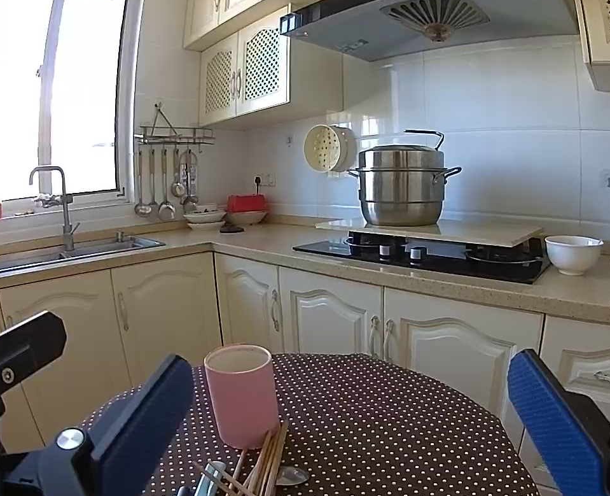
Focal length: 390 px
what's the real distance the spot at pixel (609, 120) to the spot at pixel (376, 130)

~92.6 centimetres

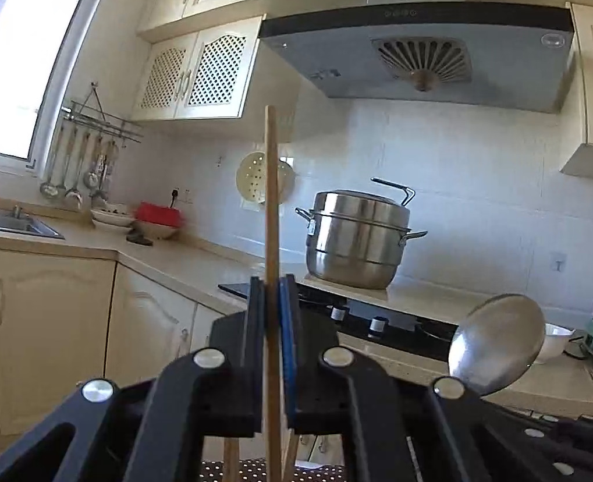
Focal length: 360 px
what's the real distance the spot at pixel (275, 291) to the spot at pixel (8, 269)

~101.1 centimetres

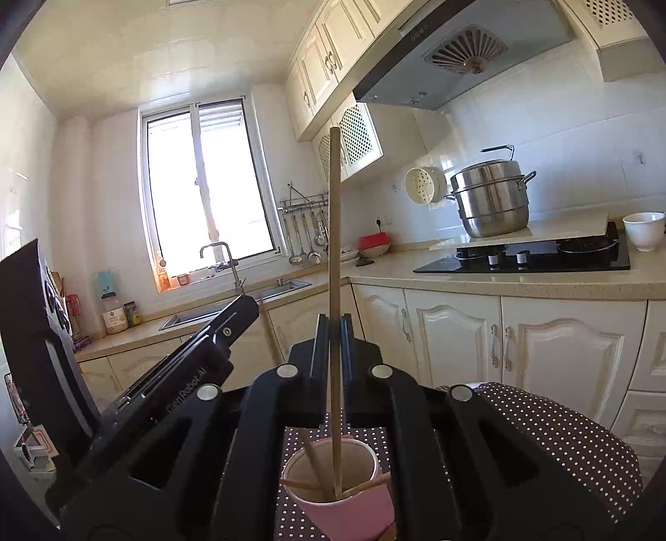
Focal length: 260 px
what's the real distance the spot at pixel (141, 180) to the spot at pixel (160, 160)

~22.5 centimetres

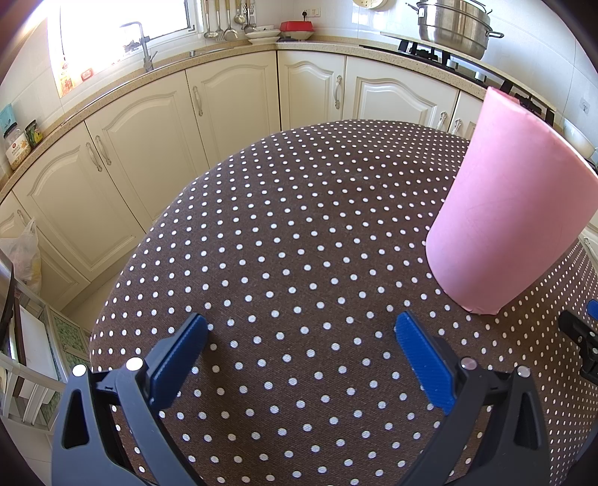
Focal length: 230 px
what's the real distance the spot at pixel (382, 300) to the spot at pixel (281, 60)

~108.9 centimetres

